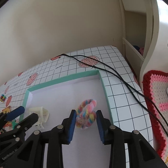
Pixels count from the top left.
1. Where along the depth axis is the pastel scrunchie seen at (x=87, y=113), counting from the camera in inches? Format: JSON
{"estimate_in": 4.4}
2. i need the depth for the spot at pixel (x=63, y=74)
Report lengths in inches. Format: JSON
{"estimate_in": 10.1}
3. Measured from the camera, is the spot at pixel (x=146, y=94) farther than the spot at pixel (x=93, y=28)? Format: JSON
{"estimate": false}
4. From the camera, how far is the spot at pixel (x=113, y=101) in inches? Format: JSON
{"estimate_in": 6.3}
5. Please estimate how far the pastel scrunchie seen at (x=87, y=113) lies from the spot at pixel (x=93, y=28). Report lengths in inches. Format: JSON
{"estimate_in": 15.1}
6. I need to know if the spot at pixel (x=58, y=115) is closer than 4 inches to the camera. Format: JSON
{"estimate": false}
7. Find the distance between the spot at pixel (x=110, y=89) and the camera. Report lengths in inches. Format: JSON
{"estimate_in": 7.1}
